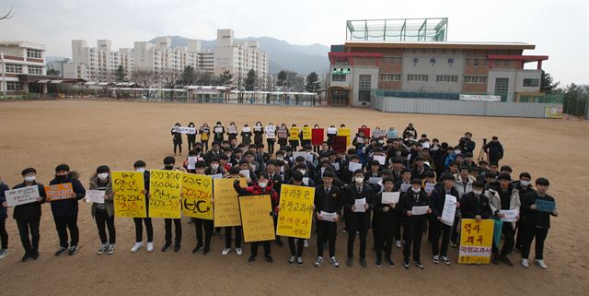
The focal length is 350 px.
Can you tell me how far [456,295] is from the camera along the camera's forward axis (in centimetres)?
579

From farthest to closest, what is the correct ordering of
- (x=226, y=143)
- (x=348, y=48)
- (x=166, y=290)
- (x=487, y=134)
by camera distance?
(x=348, y=48)
(x=487, y=134)
(x=226, y=143)
(x=166, y=290)

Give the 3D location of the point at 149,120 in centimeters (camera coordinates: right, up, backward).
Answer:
(-1382, 263, -3322)

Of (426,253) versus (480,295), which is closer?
(480,295)

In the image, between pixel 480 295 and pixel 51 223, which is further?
pixel 51 223

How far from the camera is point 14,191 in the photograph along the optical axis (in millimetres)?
6195

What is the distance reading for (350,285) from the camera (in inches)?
237

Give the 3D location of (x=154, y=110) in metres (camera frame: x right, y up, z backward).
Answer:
(-18.72, 5.03, -46.47)

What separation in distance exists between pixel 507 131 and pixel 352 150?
25.9m

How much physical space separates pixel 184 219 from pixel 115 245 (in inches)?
76.0

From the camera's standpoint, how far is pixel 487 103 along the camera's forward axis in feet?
155

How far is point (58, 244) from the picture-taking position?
24.1ft

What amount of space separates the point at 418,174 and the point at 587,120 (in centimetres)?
4935

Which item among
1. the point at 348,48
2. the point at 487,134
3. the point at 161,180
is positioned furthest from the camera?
the point at 348,48

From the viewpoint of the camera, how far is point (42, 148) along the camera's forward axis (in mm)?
17969

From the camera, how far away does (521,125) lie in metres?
35.5

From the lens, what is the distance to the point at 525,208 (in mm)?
6688

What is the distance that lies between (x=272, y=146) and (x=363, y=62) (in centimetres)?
4818

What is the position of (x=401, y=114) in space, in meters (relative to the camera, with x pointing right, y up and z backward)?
(14.13, 4.36, -45.91)

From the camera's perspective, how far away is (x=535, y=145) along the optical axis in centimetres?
2283

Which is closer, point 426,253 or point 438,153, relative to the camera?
point 426,253

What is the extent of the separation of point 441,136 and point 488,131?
7.84 m

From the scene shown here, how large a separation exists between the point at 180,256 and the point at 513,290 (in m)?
6.08
